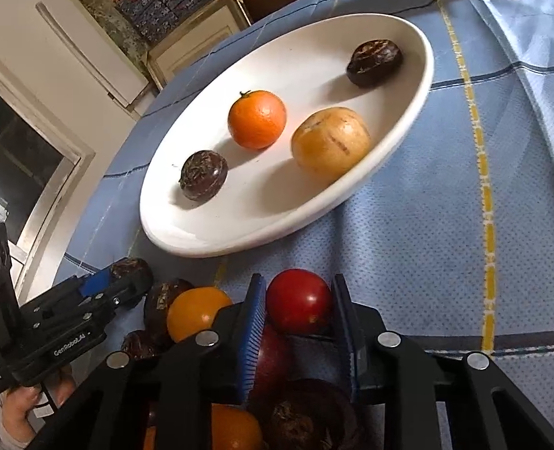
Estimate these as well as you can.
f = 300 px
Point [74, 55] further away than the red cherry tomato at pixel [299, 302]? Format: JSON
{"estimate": true}
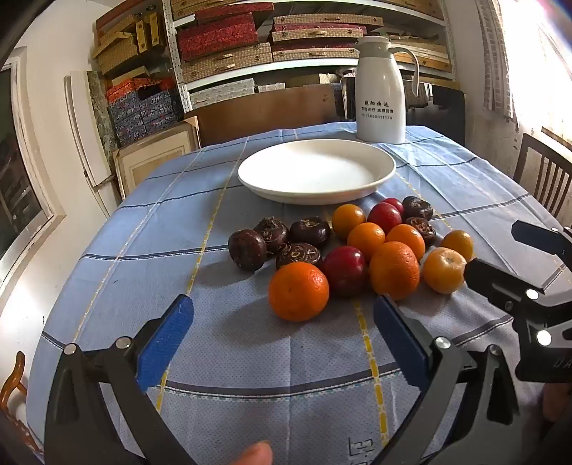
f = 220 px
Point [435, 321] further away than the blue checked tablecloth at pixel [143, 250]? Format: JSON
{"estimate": false}
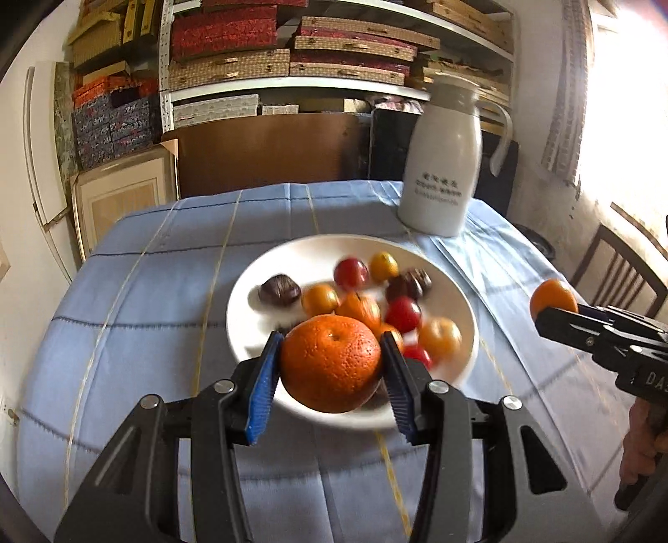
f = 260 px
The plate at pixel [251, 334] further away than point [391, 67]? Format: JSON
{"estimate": false}
